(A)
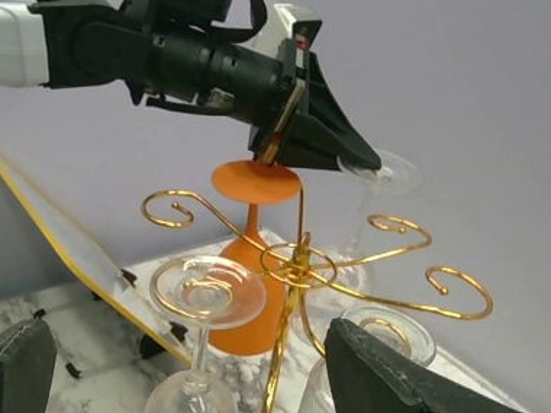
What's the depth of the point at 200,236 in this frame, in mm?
1085
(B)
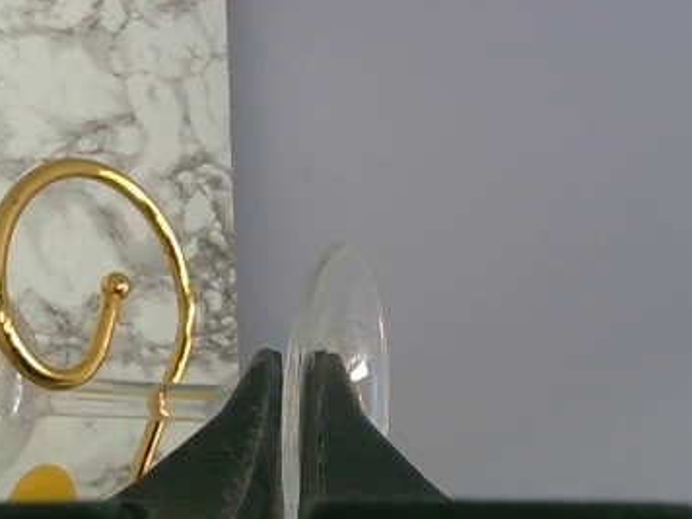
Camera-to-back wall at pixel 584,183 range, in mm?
737
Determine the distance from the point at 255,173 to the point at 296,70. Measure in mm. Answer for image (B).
124
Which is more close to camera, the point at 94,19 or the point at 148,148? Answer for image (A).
point at 94,19
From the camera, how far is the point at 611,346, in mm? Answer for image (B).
733
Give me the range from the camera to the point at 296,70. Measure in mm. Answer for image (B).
851
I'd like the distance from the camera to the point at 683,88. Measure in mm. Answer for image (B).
699
